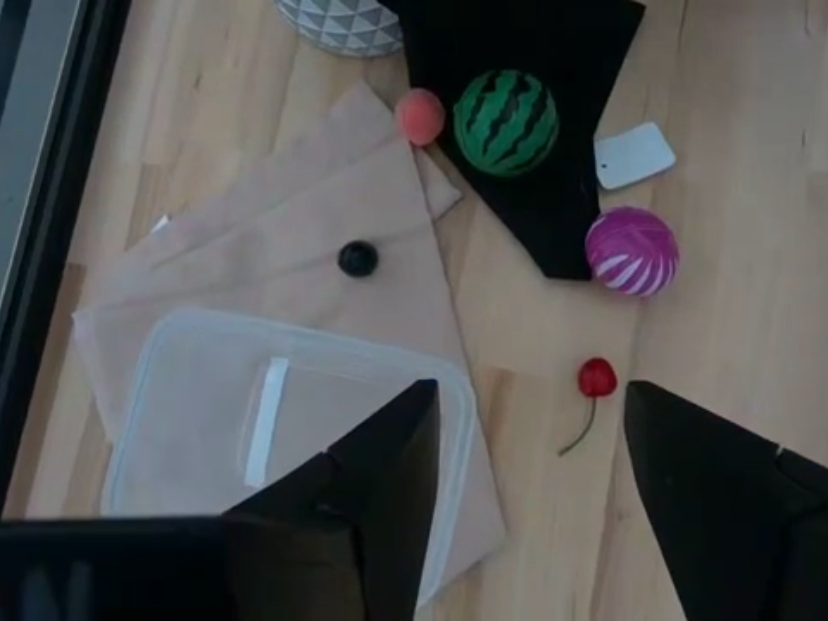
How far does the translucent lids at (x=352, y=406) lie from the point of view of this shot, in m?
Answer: The depth is 0.354 m.
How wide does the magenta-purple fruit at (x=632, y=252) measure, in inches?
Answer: Probably around 2.1 in.
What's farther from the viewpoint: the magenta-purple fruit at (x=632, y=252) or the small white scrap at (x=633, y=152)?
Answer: I think the small white scrap.
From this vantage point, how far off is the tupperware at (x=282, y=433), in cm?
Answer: About 35.4 cm.
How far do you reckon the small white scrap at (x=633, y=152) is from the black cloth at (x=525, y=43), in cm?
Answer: My estimate is 10.3 cm.
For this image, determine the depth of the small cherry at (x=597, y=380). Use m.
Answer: I'd estimate 0.332 m.
